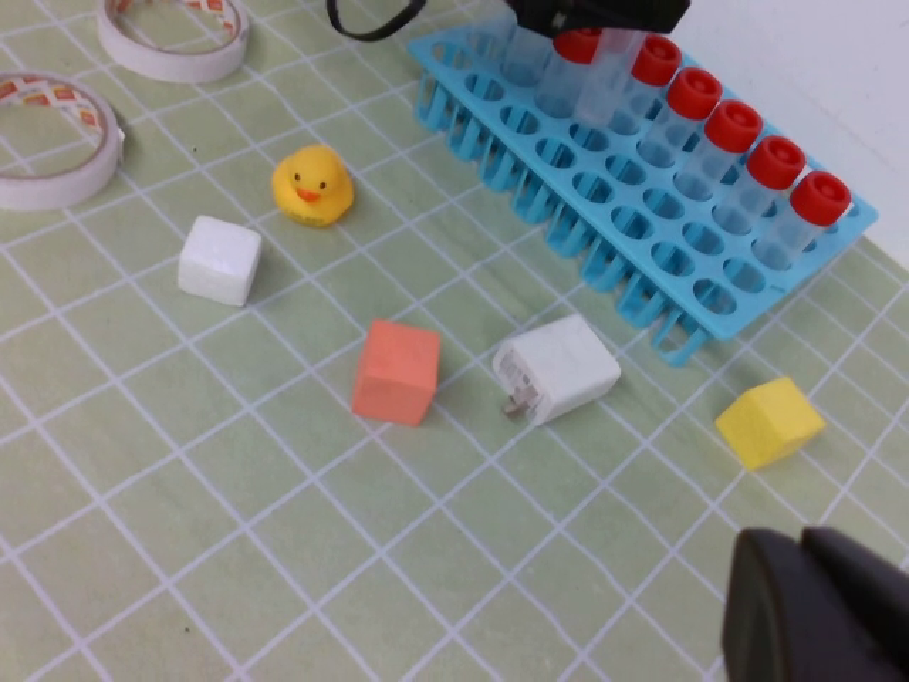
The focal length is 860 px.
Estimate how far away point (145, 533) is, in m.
0.388
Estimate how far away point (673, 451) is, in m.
0.503
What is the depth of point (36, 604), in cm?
35.9
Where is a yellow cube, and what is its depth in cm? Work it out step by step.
Location: (767, 421)
Endpoints: (733, 449), (804, 395)
Size in the image = sqrt((804 - 733)**2 + (449 - 395)**2) = 89 px
Real size ~ 5.1 cm
Distance from the camera = focal length * real size / size in the image = 860 * 5.1 / 89 = 49.3 cm
